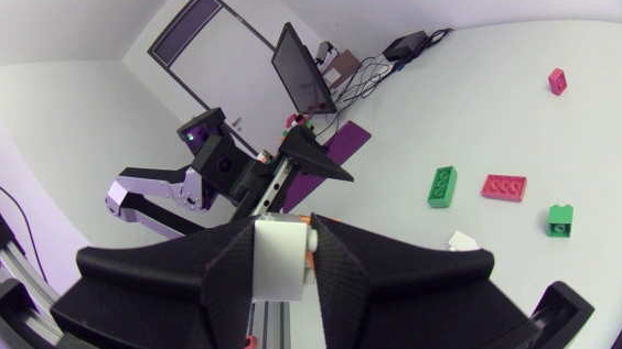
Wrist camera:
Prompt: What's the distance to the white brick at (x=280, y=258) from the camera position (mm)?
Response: About 108 millimetres from the camera.

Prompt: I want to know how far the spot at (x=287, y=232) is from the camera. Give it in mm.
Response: 108 millimetres, roughly.

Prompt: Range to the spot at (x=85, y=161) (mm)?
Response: It's 1122 millimetres away.

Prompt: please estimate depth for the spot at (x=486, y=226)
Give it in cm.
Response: 25.5 centimetres from the camera.

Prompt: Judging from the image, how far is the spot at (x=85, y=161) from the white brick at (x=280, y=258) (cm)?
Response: About 174.4 centimetres, straight-line.

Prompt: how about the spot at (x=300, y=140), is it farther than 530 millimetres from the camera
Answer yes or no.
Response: No

